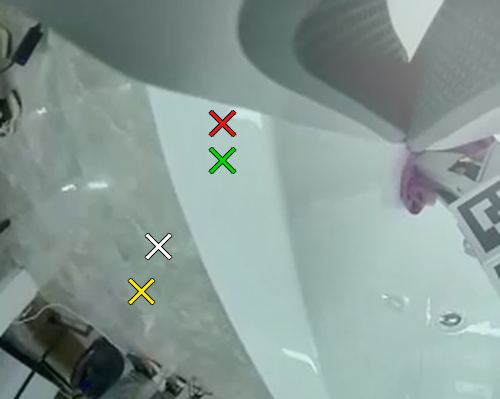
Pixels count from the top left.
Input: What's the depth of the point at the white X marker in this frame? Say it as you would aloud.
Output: One hundred twenty-four centimetres.
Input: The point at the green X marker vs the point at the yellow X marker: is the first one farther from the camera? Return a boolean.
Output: False
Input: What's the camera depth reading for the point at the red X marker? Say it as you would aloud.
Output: Fifteen centimetres.
